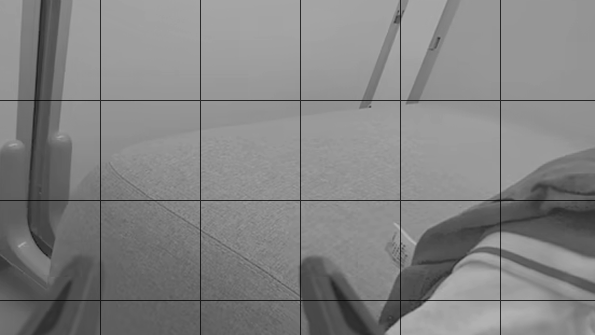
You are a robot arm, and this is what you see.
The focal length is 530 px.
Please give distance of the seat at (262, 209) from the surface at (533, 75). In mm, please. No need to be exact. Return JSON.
{"answer_mm": 1076}
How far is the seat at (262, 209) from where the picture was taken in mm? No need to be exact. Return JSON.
{"answer_mm": 457}
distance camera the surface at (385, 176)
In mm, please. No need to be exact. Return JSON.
{"answer_mm": 578}
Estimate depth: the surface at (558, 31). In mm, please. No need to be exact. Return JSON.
{"answer_mm": 1297}
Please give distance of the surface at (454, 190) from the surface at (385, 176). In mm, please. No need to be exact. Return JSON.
{"answer_mm": 78}
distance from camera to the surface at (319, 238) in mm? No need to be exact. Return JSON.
{"answer_mm": 431}
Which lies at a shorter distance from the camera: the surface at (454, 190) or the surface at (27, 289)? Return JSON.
{"answer": "surface at (454, 190)"}
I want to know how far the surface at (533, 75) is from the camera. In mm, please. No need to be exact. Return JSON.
{"answer_mm": 1337}
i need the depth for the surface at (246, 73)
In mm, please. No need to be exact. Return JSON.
{"answer_mm": 1081}
